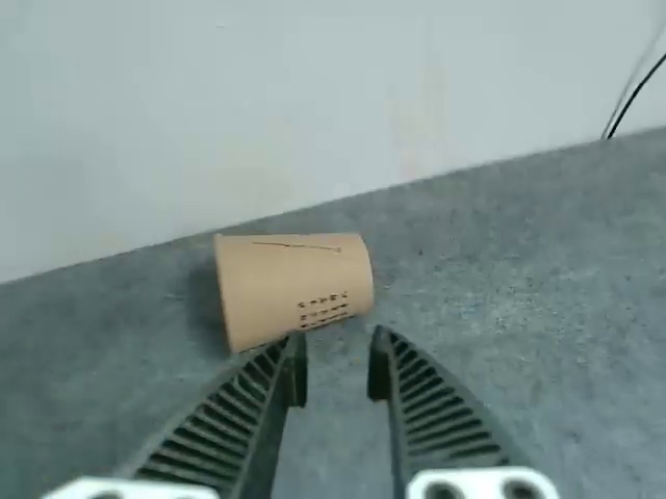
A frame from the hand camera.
Who is nearer to the camera, the point at [114, 45] or the plain pale wall at pixel [313, 104]?
the point at [114, 45]
Guess how far the point at [5, 136] is from the lens.
309 millimetres
What is the true 3D distance from the point at [114, 45] to the plain pale wall at pixel [313, 104]?
137 millimetres
How far off is the point at [605, 349] from whoever took this picture?
304 millimetres
Guess how far the point at [326, 68] is from the lens.
342 millimetres
